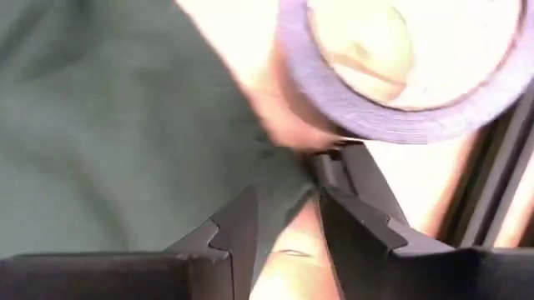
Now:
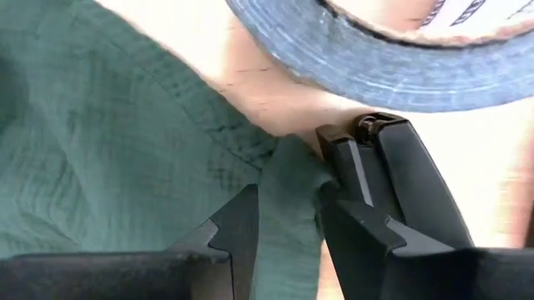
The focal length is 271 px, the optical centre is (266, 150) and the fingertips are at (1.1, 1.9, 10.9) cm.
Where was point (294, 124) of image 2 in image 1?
[288, 141]
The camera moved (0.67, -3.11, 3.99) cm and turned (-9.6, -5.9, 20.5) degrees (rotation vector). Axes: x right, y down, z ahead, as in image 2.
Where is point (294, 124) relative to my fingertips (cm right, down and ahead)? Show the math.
In image 1: (288, 141)
Lens distortion: small
With the camera's turn undone = (288, 141) rotated by (9.6, 5.9, -20.5) degrees = (304, 83)
Parallax in y = 83 - 124 = -41 px
Pixels from centre = 83 - 150 = -67 px
Depth = (focal length · move down - pixels from centre · move ahead) / parallax = (271 · (-3.11) - (-67) · 3.99) / (-41) = (-842.81 - (-267.33)) / (-41) = -575.48 / (-41) = 14.0 cm
Right of the camera = (x - centre x) · depth / focal length = (294 - 266) · 14.0 / 271 = 1.4 cm
Down from the camera = (y - centre y) · depth / focal length = (124 - 150) · 14.0 / 271 = -1.3 cm
From the fingertips = (right, down, depth) - fingertips = (1.4, -1.3, 14.0) - (1.1, 1.9, 10.9) = (0.3, -3.2, 3.1) cm
Between the fingers? no
